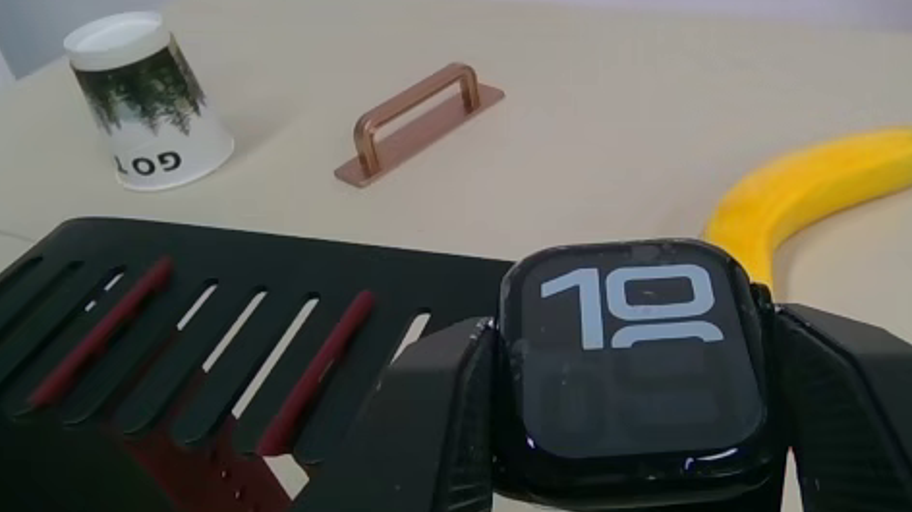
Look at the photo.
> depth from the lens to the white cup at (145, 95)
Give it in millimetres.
457 mm
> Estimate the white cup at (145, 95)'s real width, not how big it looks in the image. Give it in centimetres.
6.5 cm
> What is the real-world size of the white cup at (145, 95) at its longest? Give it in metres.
0.111 m
